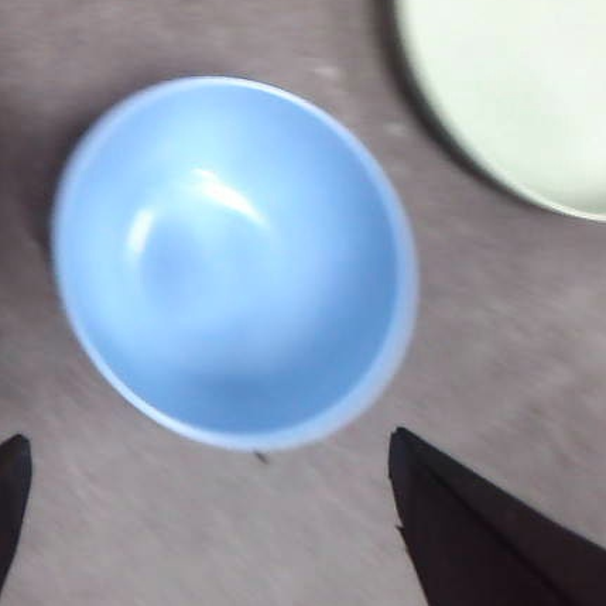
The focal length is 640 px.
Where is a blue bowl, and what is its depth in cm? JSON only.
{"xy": [232, 259], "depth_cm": 28.5}
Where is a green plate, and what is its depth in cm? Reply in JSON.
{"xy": [543, 71], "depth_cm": 35.4}
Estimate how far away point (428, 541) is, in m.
0.103
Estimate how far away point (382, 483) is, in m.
0.293
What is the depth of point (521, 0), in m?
0.359
